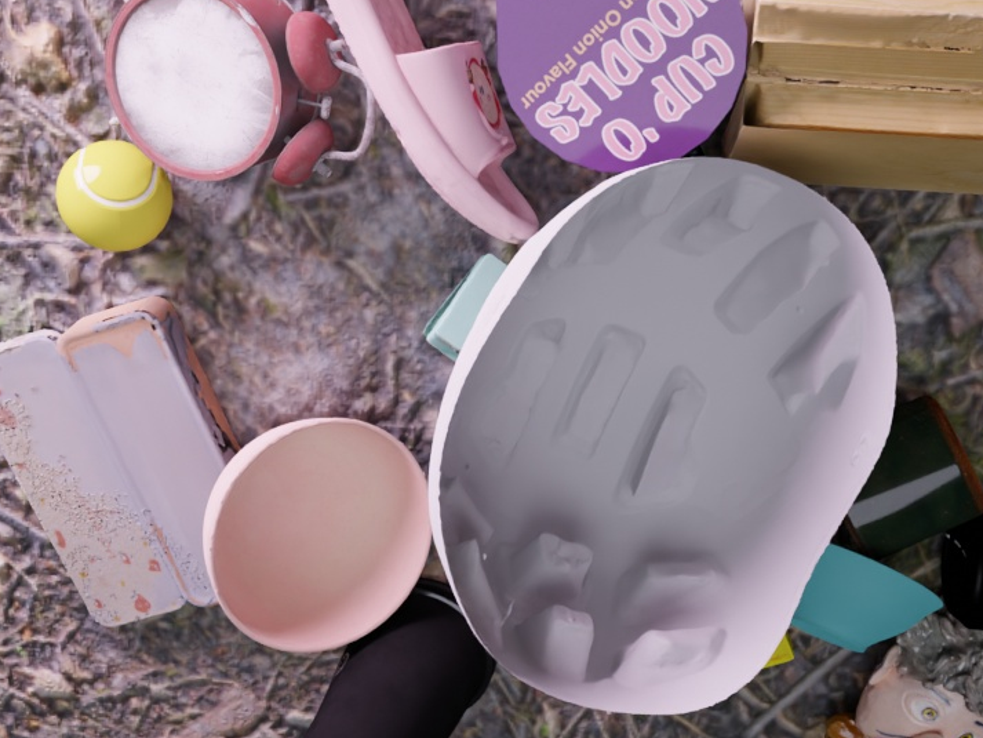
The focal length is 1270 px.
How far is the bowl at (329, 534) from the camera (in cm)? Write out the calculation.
Endpoints: (316, 417), (316, 652)
True span ≈ 15.1 cm
Span in pixels = 652 − 417 = 235 px
Depth = focal length × true span ÷ span in pixels = 1270 × 15.1 ÷ 235 = 81.6 cm
